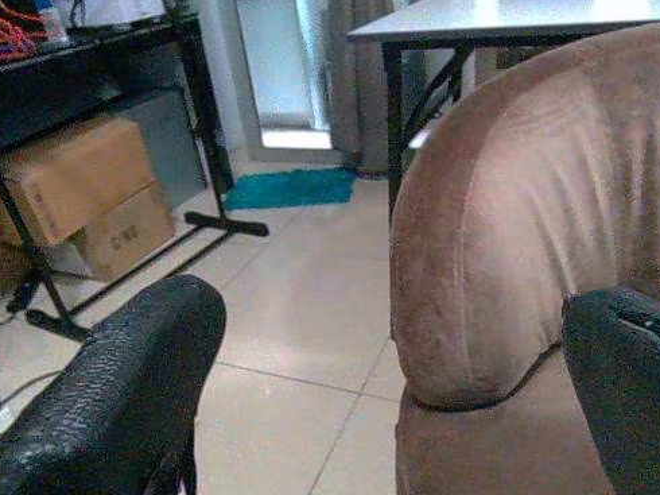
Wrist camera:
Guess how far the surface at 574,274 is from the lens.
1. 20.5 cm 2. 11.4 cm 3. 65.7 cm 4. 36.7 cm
3
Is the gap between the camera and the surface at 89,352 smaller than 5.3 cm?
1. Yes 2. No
2
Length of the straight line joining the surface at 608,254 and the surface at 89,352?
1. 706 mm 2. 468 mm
1
